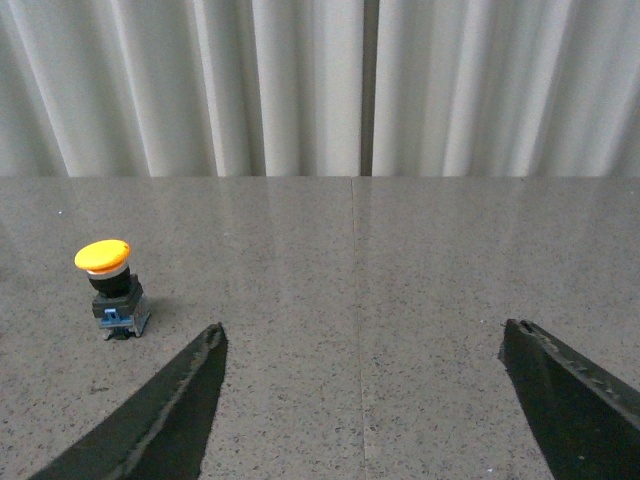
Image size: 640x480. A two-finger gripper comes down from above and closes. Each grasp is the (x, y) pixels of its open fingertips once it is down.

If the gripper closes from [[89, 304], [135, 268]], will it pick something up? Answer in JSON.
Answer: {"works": true}

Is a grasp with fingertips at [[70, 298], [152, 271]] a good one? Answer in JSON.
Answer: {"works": true}

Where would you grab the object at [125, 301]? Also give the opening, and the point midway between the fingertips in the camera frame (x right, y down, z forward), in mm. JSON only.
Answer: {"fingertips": [[71, 296], [151, 272]], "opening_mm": 59, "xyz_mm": [-163, 31, 311]}

